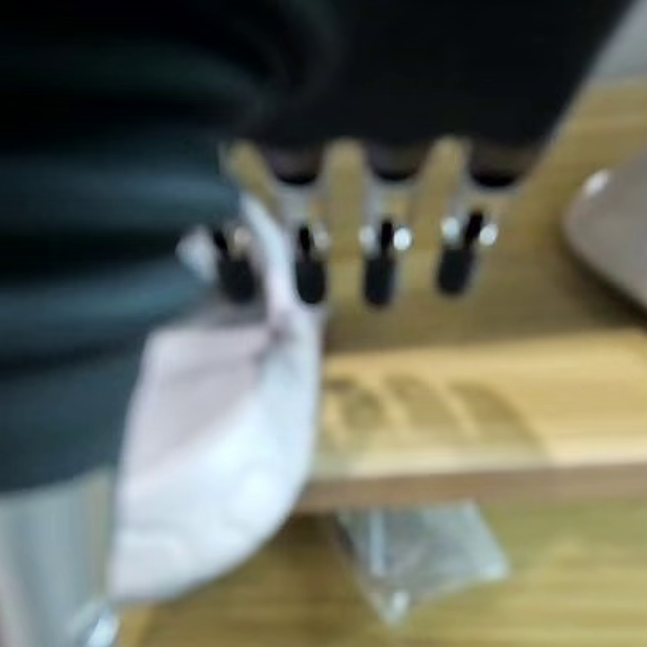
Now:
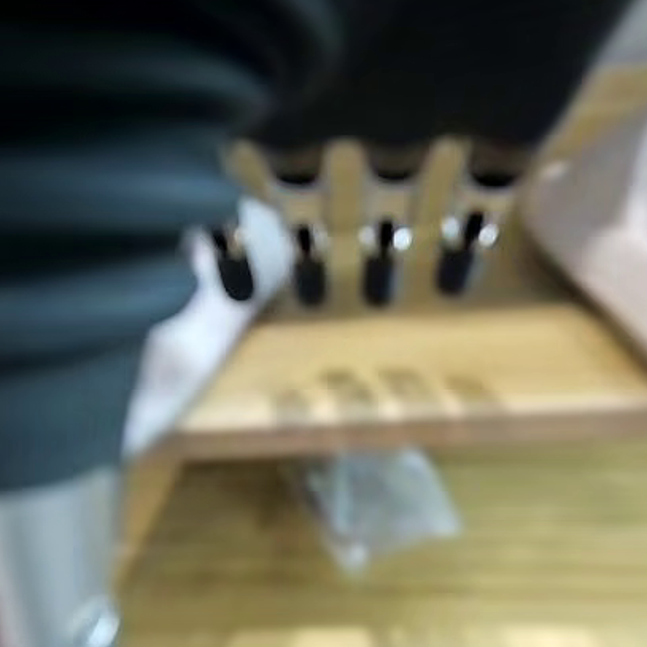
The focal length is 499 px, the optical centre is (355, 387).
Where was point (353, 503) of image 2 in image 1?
[389, 542]
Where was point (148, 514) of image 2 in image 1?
hidden
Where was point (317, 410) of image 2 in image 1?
[359, 460]
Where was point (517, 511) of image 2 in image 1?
[571, 552]
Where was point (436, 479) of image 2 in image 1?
[479, 517]
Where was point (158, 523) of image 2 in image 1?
hidden
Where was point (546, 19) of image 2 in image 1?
on the gripper
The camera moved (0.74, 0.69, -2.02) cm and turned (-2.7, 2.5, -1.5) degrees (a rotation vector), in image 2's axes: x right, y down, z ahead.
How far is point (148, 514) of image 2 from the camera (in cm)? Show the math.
In image 1: hidden, so can't triangulate
Depth: about 37.5 cm
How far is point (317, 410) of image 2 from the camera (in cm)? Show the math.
In image 1: (359, 460)
Lens distortion: small
With the camera's turn undone = (359, 460) rotated by (2.7, -2.5, 1.5) degrees = (336, 436)
Shift in y = 436 - 410 = 26 px
Pixels from centre = 436 - 387 = 49 px
Depth = (focal length * move down - pixels from centre * move ahead) / shift = (499 * 0.69 - 49 * (-2.02)) / 26 = (344.31 - (-98.98)) / 26 = 443.29 / 26 = 17.0 cm
